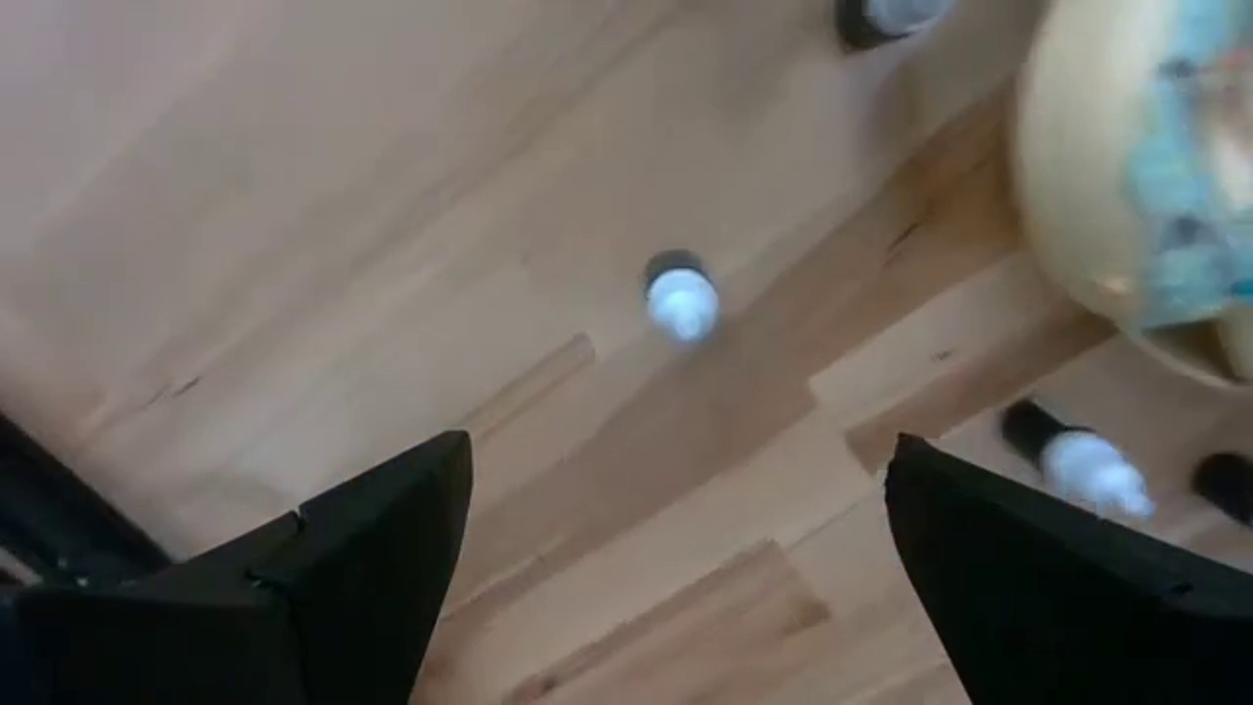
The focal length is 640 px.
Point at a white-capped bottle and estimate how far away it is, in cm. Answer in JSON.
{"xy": [682, 304], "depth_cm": 15.1}
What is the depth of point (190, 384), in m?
0.198
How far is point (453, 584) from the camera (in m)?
0.225
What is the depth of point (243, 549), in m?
0.064
